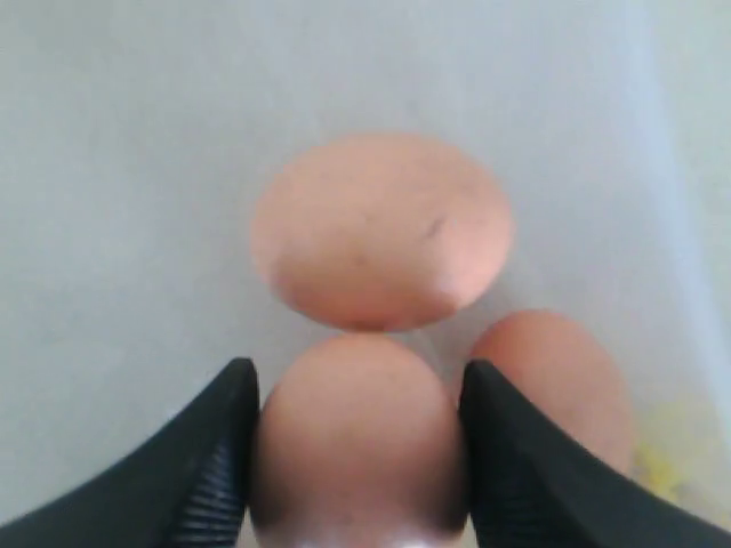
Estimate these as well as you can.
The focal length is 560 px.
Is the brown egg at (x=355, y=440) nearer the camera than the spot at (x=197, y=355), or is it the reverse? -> brown egg at (x=355, y=440)
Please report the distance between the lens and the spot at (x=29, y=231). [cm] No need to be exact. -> 14
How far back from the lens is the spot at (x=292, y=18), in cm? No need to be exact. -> 14
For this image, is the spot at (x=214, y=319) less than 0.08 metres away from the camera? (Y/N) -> N
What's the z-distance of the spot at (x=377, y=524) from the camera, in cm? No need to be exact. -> 8
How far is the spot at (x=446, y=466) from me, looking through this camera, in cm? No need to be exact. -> 9
